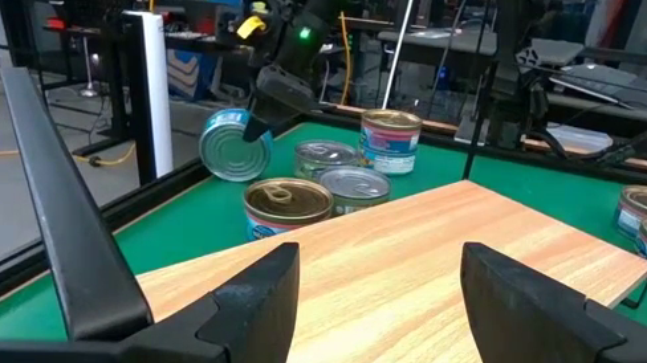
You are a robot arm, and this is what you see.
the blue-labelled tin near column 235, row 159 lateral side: Left.
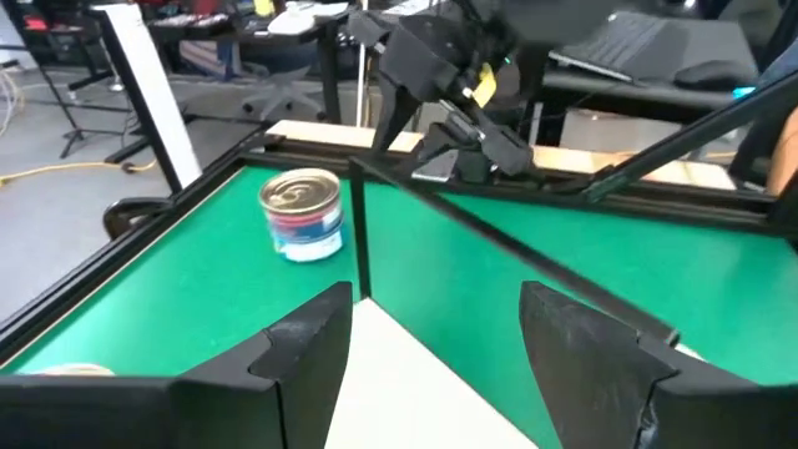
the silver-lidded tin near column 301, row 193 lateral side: Left.
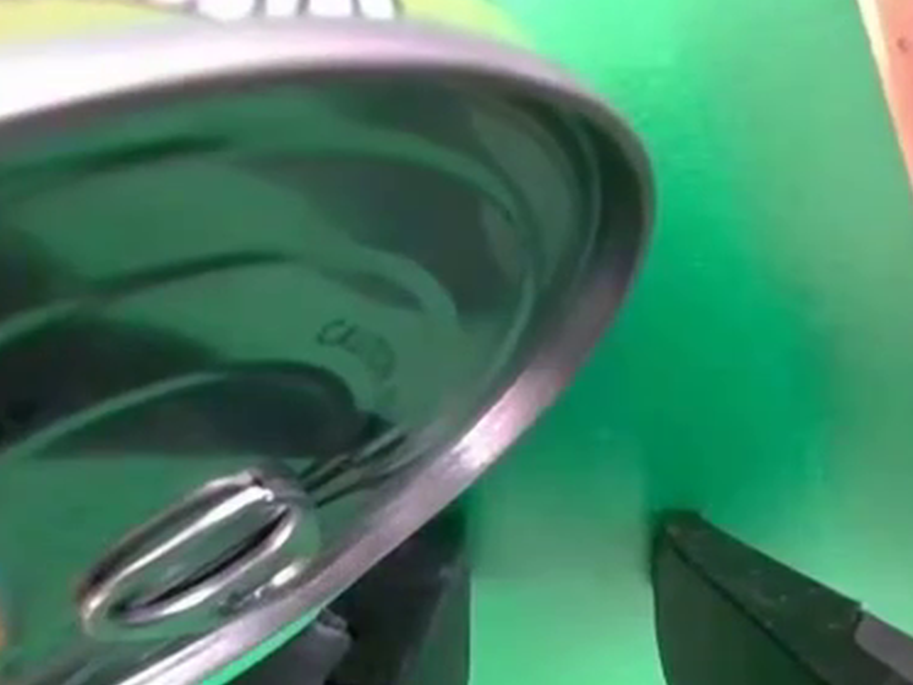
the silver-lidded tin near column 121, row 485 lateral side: Left.
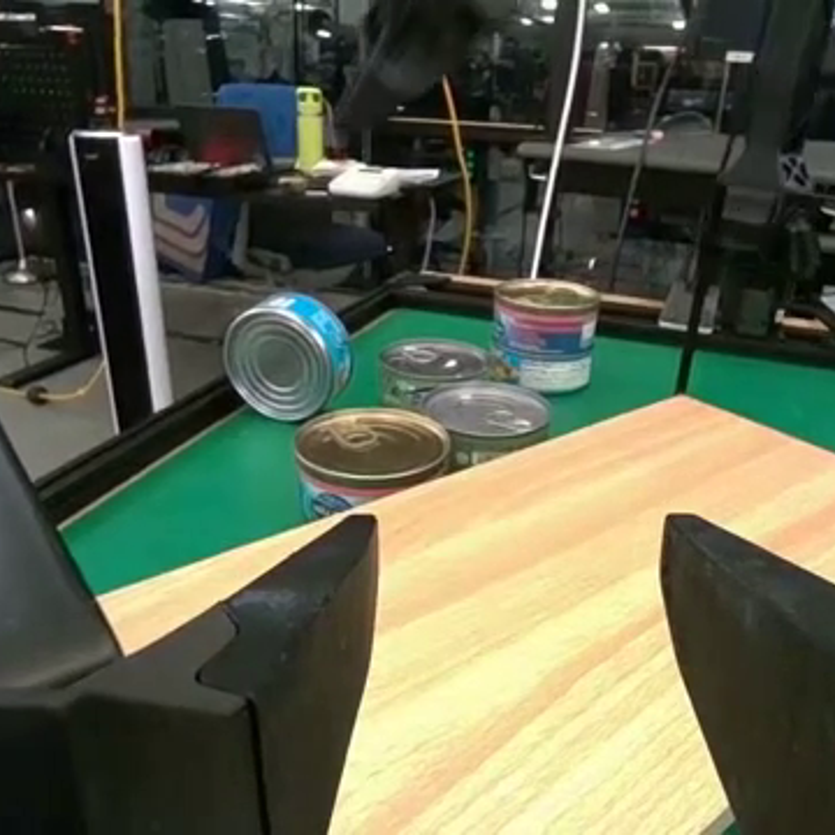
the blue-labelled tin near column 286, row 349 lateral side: Left.
